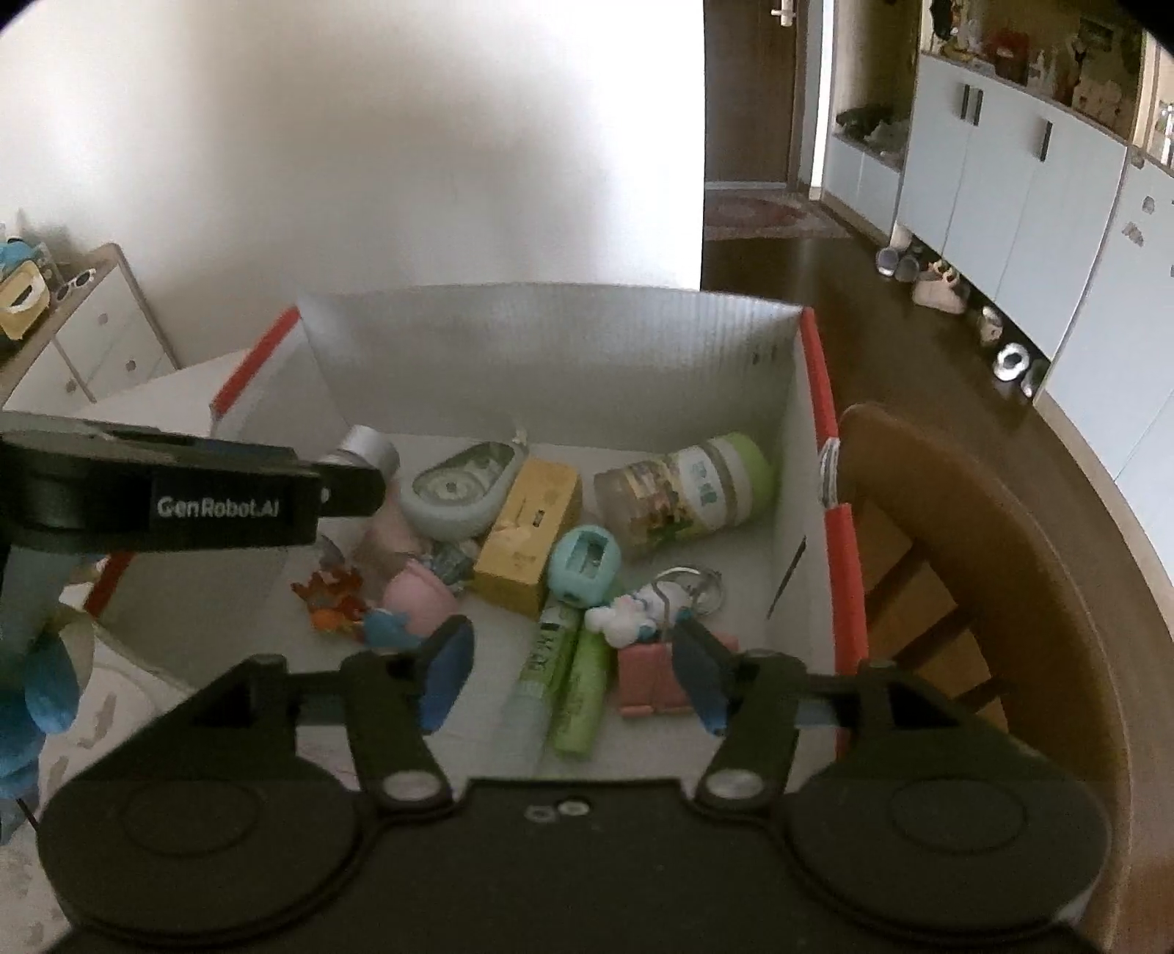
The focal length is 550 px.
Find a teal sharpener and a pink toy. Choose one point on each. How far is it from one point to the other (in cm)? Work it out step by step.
Teal sharpener: pixel (584, 561), depth ~ 23.9 cm
Pink toy: pixel (419, 597), depth ~ 23.5 cm
Offset across the image ~ 7.6 cm
Depth offset = 23.9 - 23.5 = 0.4 cm
Straight-line distance = sqrt(offset across the image**2 + depth offset**2) = sqrt(7.6**2 + 0.4**2) = 7.6 cm
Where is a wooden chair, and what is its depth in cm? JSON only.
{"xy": [1028, 558], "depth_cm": 21.9}
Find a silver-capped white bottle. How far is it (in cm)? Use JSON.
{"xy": [362, 443], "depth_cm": 25.7}
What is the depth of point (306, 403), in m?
0.29
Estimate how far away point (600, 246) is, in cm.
108.5
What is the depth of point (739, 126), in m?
2.16
